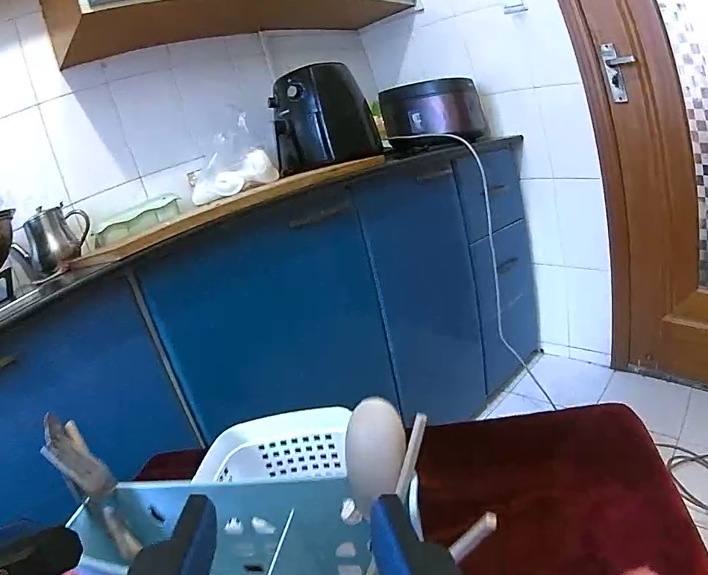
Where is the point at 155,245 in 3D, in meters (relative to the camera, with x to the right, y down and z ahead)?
(-0.284, -0.070, 0.623)

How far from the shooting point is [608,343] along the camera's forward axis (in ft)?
4.638

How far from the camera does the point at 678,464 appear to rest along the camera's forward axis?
0.920m

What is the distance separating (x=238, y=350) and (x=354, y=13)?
4.094 ft

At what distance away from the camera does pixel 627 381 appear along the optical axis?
1.319 metres

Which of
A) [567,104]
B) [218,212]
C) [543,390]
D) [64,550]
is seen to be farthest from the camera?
[543,390]

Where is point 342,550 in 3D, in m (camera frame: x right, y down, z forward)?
(-0.003, 0.136, 0.211)

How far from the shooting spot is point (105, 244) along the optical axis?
3.154ft

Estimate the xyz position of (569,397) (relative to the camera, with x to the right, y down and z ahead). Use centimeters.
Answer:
(70.1, 31.5, 132.5)

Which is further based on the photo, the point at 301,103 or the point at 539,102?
the point at 539,102

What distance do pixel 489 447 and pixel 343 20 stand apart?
1530 mm

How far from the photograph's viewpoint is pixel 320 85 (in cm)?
107.9

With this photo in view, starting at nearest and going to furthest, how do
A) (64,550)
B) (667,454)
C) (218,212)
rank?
1. (64,550)
2. (218,212)
3. (667,454)

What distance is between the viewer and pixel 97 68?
99.2cm

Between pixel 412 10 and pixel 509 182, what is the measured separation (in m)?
0.710

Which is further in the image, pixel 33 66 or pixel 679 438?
pixel 679 438

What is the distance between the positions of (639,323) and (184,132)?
149.1 centimetres

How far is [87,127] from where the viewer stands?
98.9 centimetres

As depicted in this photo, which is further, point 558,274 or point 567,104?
point 558,274

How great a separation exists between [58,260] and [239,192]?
437mm

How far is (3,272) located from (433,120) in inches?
45.88

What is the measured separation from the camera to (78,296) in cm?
56.6

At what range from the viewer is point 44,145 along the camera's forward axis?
3.001ft
